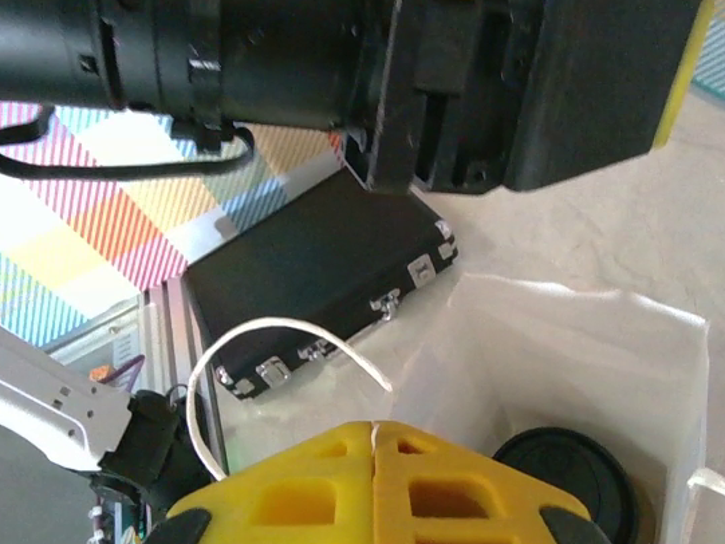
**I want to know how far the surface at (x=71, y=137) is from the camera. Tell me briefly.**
Estimated at 592 mm.

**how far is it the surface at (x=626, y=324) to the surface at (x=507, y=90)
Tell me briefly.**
About 174 mm apart.

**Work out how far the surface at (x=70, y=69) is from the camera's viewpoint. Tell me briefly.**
Maybe 112 mm.

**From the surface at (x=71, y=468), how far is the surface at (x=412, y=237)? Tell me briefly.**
approx 382 mm

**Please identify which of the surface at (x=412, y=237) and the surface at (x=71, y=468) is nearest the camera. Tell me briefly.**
the surface at (x=71, y=468)

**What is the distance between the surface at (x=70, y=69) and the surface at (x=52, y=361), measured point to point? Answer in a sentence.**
The distance is about 351 mm.

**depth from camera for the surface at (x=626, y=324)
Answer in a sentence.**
It's roughly 250 mm from the lens.

